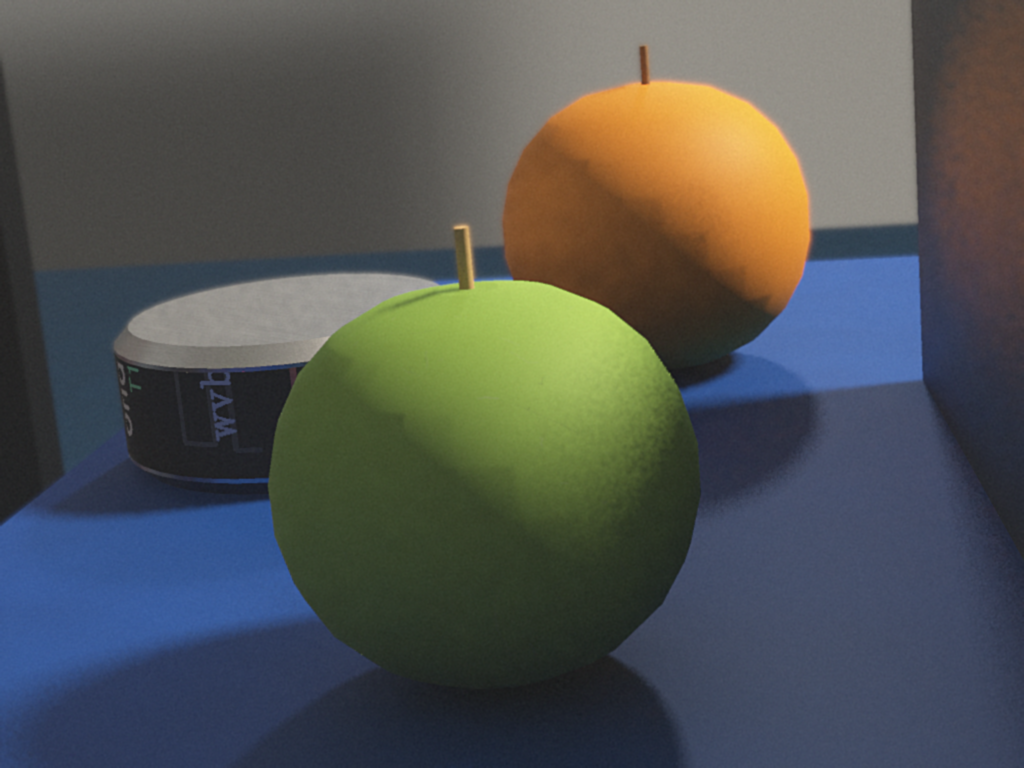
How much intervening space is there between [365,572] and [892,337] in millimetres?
269

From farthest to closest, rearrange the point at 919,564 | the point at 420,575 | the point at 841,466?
the point at 841,466 > the point at 919,564 > the point at 420,575

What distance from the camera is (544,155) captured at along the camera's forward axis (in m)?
0.484

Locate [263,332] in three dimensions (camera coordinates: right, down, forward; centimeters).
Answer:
(-5.7, -1.2, 43.4)

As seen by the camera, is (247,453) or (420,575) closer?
(420,575)

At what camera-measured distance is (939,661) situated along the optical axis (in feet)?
1.017

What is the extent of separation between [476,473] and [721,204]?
20.4 cm

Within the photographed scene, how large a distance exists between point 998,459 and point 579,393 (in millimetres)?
120

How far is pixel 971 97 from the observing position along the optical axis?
374 mm

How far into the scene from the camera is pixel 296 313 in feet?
1.479

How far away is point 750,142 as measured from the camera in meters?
0.477

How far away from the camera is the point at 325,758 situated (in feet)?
0.967

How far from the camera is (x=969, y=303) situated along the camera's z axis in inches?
15.51

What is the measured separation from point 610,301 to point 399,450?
198 millimetres

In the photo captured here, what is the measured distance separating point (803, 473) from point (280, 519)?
0.148 metres

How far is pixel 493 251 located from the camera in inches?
189.71

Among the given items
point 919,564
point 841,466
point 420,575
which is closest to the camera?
point 420,575

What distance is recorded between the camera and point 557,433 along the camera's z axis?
0.931ft

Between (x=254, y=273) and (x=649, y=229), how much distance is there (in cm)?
440.5

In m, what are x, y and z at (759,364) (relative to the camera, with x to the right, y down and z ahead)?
(0.066, -0.005, 0.505)

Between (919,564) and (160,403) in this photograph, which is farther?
(160,403)

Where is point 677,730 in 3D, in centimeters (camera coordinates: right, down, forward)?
(2.6, 5.4, 29.4)

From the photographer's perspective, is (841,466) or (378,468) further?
(841,466)
